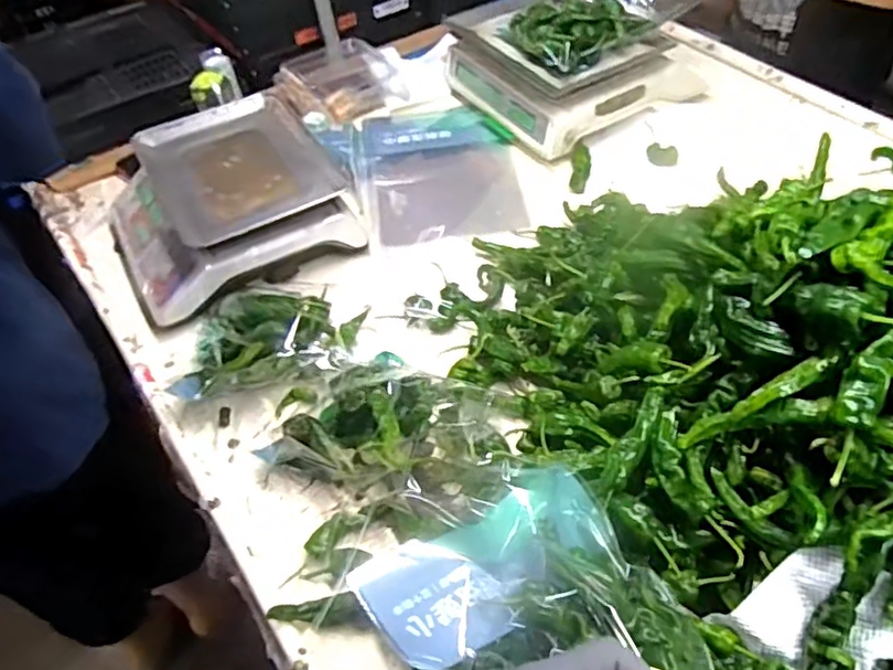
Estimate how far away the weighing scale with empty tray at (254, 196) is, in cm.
97.9
